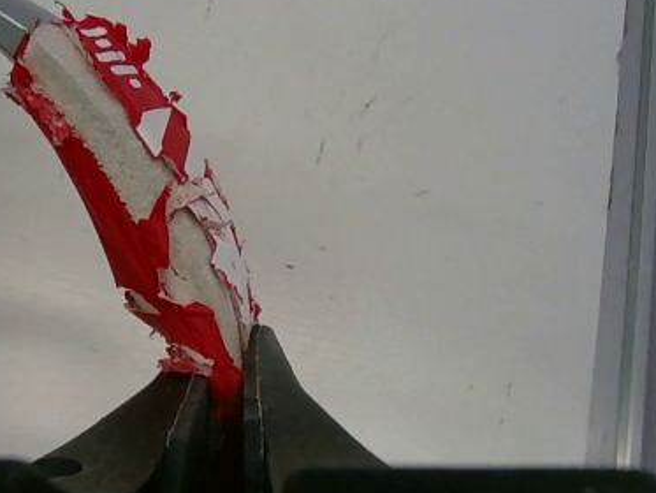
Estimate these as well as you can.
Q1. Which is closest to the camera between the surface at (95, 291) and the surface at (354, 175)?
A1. the surface at (95, 291)

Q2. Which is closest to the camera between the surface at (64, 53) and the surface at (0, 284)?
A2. the surface at (64, 53)

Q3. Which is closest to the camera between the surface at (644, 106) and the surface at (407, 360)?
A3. the surface at (407, 360)

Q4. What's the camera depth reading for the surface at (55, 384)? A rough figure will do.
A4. 32cm

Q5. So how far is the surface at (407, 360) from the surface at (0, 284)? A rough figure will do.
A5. 21cm

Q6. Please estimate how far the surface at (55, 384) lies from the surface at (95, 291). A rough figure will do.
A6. 5cm

